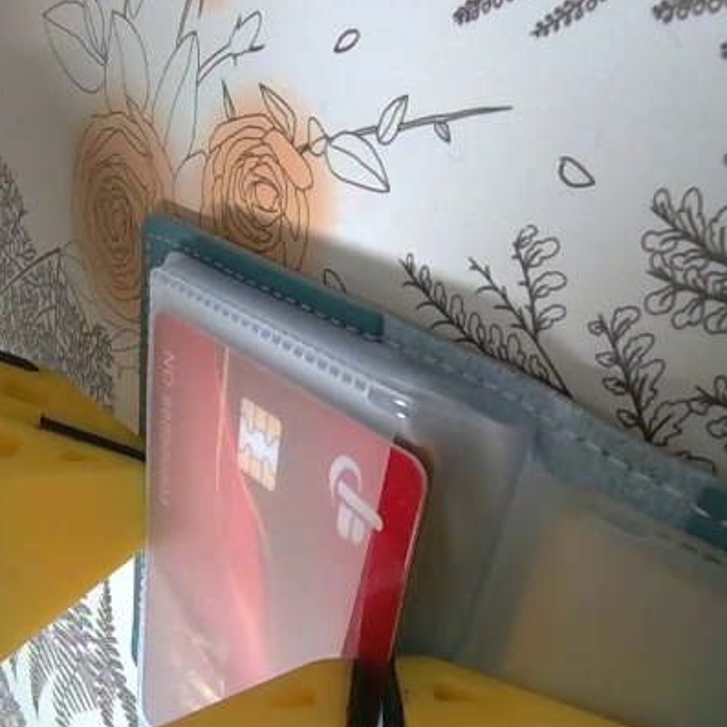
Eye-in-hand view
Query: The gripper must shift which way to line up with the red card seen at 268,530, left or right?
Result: left
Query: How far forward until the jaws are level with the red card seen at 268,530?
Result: 12 mm
